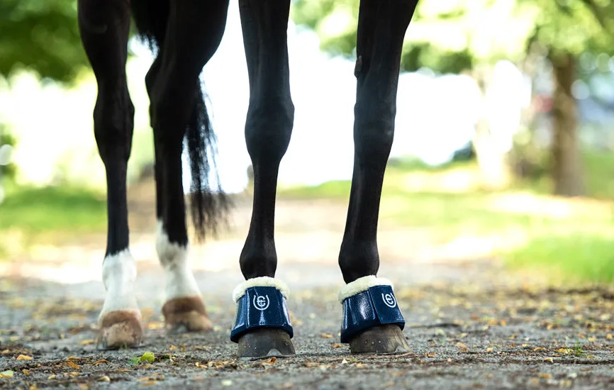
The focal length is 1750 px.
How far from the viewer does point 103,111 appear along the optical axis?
8261mm

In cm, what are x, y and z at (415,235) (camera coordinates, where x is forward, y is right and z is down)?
(2713, 169, 63)

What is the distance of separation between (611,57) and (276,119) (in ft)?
100

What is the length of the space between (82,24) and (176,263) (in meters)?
1.34

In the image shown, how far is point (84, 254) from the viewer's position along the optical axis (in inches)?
902

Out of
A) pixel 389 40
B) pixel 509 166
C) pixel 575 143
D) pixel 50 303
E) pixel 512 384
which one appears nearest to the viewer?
pixel 512 384

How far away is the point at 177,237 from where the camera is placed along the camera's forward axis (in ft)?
29.2

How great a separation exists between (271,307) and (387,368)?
93 cm

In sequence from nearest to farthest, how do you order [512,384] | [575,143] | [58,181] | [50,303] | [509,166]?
[512,384] → [50,303] → [575,143] → [509,166] → [58,181]

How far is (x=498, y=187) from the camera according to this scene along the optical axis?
47319mm

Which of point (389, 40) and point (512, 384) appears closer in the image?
point (512, 384)

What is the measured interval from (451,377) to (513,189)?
4164 cm

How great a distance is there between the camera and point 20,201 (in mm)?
36709

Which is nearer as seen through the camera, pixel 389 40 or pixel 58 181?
pixel 389 40

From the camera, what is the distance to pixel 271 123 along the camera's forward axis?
6.31 m

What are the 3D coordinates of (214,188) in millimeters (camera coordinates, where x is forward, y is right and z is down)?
(10176, -539, -35)

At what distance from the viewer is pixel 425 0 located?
32.4 metres

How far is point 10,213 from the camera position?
102 feet

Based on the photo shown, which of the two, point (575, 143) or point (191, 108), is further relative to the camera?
point (575, 143)

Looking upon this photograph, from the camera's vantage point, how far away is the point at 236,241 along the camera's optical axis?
87.3 feet

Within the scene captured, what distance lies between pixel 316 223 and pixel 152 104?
23583 millimetres

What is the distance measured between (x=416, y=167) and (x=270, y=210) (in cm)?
5505

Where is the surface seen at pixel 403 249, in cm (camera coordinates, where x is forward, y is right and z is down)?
(2308, 127, 72)
